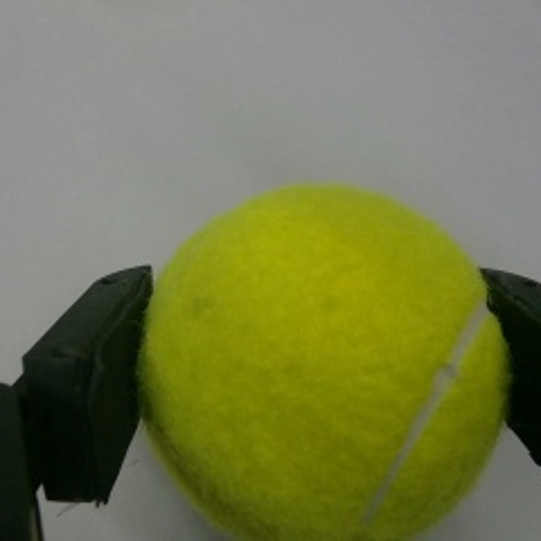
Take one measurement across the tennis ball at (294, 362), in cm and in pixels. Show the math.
Physical span ≈ 5.9 cm
Endpoints: (140, 362), (506, 362)
Span in pixels = 506 - 140 = 366 px
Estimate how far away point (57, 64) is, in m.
0.18
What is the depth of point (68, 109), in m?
0.17
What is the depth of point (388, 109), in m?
0.17
